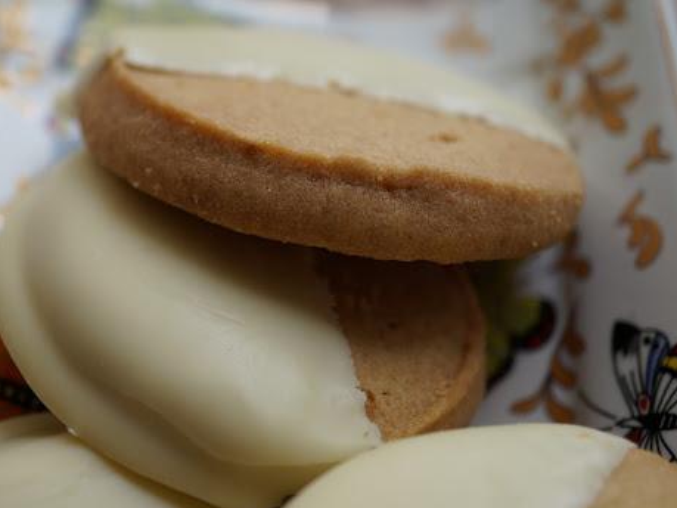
Prompt: How much distance separates the camera from the round cookie at (329, 146) in metres?
Response: 0.165 m

Prompt: Where along the depth axis is the point at (549, 83), counting from the camera in metres?
Response: 0.224 m

Prompt: Which object lies further away from the lens, the point at (583, 12) or the point at (64, 203)?
Response: the point at (583, 12)

